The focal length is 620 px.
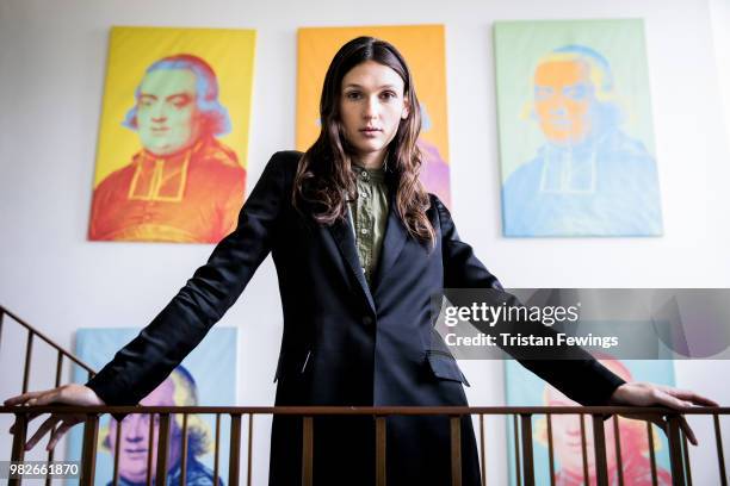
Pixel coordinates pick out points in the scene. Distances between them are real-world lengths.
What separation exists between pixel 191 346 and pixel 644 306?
275cm

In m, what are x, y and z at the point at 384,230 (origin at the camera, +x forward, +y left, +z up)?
(1.36, -0.04, 0.03)

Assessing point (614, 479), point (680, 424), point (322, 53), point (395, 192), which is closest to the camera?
point (680, 424)

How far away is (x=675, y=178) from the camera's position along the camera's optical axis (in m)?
3.43

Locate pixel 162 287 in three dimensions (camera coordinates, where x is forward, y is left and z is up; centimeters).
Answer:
(335, 110, -24)

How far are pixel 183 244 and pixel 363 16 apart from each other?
5.63 feet

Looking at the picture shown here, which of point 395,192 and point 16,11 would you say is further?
point 16,11

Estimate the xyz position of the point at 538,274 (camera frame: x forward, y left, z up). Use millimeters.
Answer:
(3320, -933, -170)

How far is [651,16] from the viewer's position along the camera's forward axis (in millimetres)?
3641

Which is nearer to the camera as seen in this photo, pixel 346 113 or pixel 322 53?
pixel 346 113

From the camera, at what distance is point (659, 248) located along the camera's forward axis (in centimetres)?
334

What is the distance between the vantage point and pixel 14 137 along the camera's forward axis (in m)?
3.59

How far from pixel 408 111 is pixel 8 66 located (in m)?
3.23

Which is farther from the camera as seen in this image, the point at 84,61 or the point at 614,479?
the point at 84,61

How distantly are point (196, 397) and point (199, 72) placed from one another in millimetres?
1863

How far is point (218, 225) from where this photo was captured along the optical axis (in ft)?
11.2

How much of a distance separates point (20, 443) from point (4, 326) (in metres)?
2.54

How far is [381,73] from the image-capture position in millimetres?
1396

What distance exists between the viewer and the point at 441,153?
3.47 m

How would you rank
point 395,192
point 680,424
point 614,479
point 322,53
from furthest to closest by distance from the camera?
point 322,53 → point 614,479 → point 395,192 → point 680,424

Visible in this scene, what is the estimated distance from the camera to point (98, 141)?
356 centimetres

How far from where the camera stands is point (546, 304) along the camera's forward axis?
3334 mm

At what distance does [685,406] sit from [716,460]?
96.0 inches
